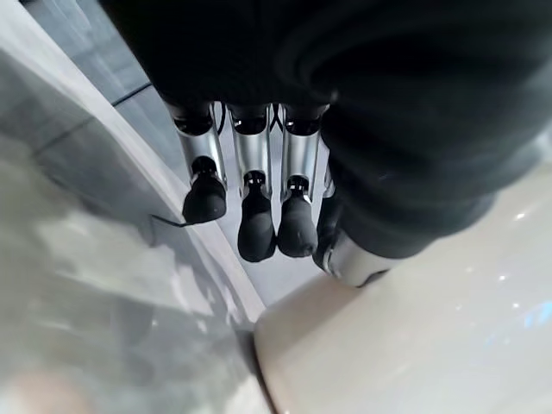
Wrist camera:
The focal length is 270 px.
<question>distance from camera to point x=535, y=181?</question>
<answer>0.145 m</answer>
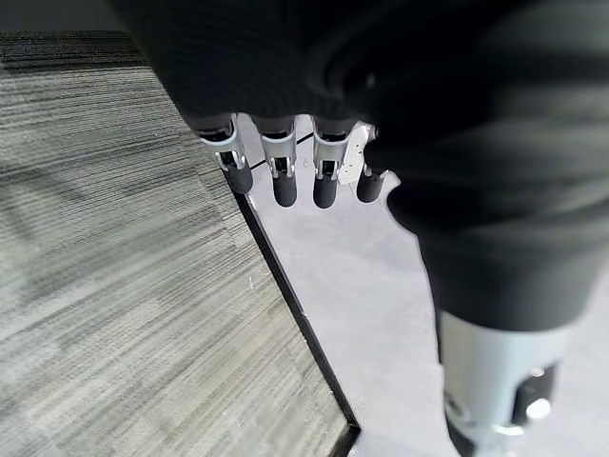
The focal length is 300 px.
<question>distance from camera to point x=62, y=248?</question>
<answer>0.487 m</answer>
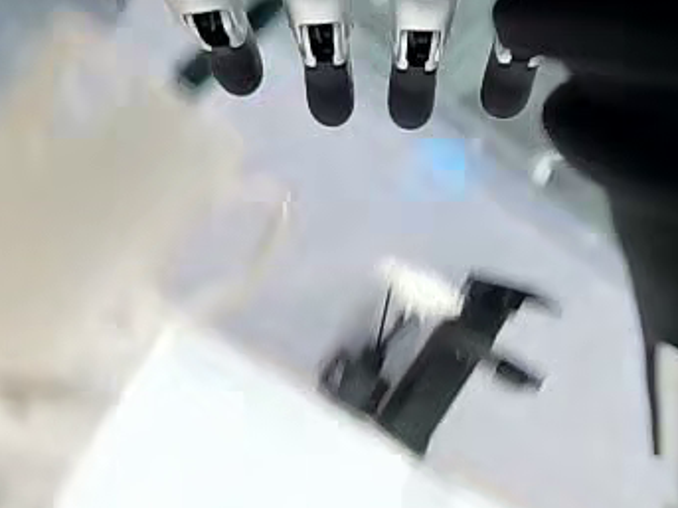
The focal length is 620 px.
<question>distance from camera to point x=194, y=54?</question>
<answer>0.592 m</answer>
